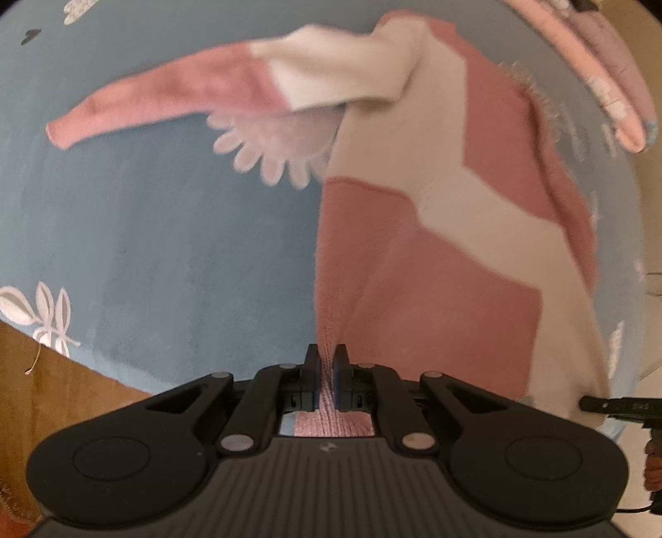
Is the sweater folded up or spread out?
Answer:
Mostly spread out
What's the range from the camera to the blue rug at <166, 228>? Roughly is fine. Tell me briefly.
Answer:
Maybe 23 cm.
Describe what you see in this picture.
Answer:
A black gripper is pinching the edge of a pink and cream sweater lying on a blue fabric surface with pale leaf and flower designs, while part of a second black gripper shows at the right.
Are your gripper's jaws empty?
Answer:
No, they are holding the edge of a knitted garment.
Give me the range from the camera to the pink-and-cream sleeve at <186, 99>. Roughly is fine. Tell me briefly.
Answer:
It's 22 cm away.
